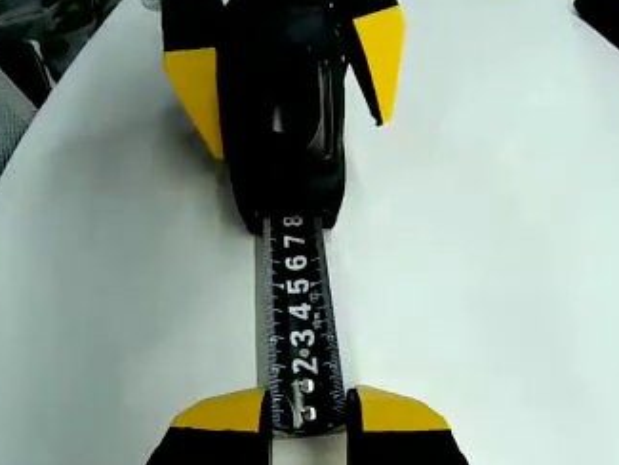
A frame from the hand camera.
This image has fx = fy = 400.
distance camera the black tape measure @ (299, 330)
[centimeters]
12.7 centimeters
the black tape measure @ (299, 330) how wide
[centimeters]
2.1 centimeters
